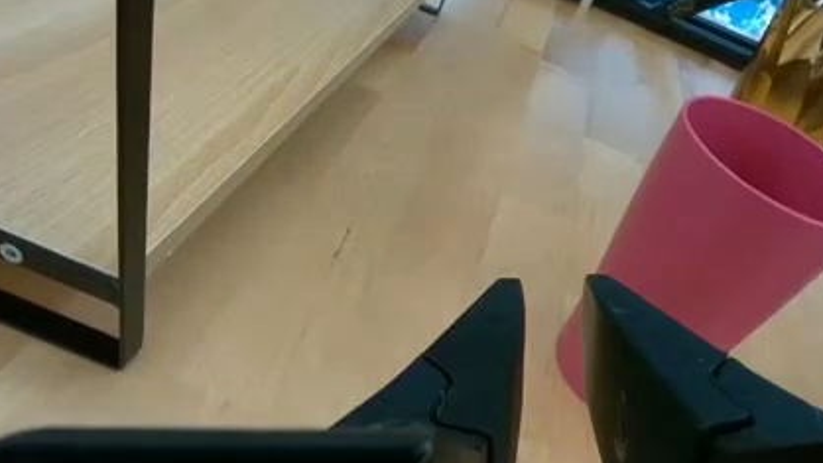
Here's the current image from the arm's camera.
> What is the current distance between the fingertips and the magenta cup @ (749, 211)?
12.0 cm
